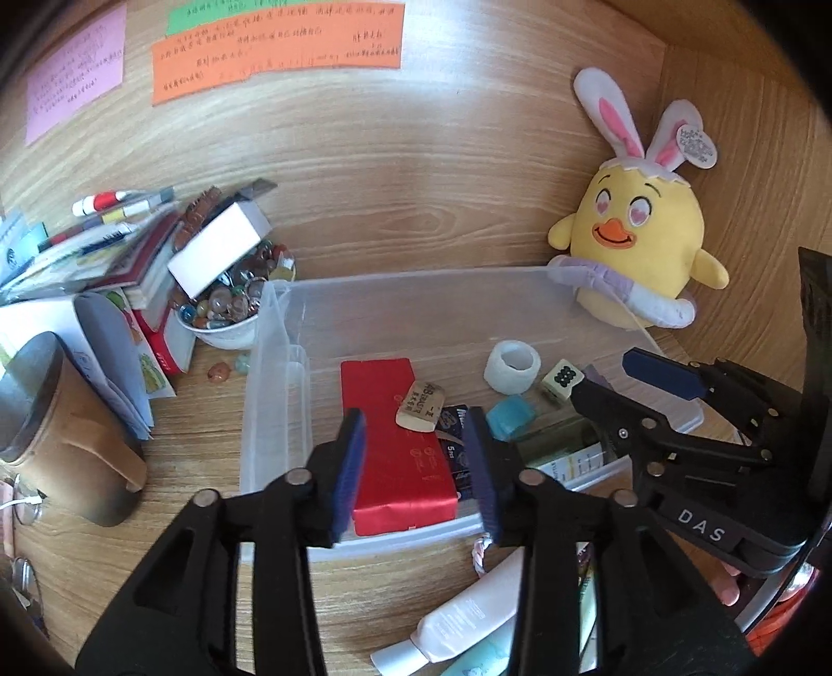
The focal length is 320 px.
- To drag a cursor across this photo from the beige eraser to the green-dotted tile at column 562, row 376, which way would you move the mouse, left or right?
= right
- A bar sliding in from the right side of the image would reach which one last, the beige eraser or the yellow plush chick?
= the beige eraser
- Exchanging the blue block at column 512, row 416 with the yellow plush chick, does the yellow plush chick travel toward the image's right or left side?
= left
- If you pan a magnifier downward starting at the photo's top edge, which of the yellow plush chick or the green-dotted tile at column 562, row 376 does it pass over first?
= the yellow plush chick
